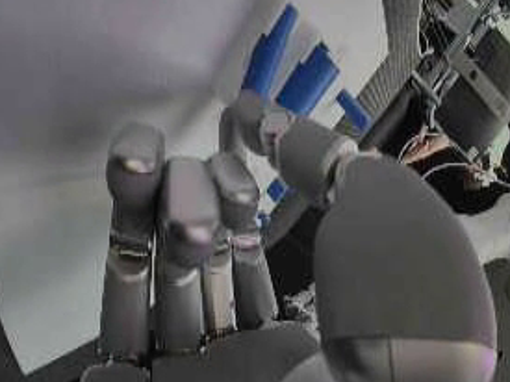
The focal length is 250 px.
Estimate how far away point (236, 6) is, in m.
0.104
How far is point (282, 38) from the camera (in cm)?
11.7
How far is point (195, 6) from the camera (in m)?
0.089
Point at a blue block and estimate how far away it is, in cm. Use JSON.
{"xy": [312, 78], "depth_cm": 14.5}
